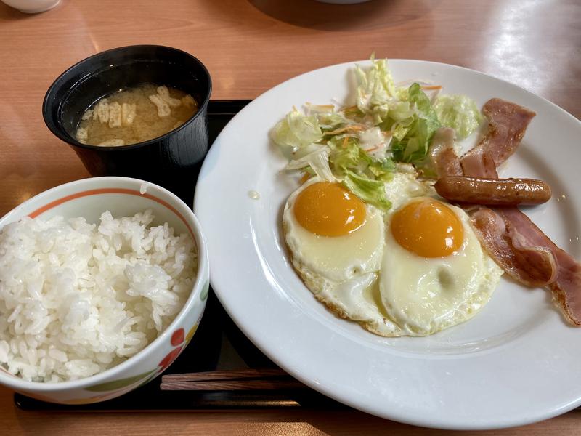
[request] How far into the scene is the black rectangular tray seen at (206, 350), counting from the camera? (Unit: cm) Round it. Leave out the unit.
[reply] 30
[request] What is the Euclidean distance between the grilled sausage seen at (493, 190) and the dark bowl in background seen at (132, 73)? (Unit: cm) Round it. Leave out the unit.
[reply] 26
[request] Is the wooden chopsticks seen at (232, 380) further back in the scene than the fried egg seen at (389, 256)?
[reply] no
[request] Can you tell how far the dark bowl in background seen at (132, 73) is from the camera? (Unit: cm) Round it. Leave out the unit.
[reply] 36
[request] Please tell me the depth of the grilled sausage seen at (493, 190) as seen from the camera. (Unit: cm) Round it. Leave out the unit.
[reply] 36
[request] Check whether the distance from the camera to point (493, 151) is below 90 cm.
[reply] yes
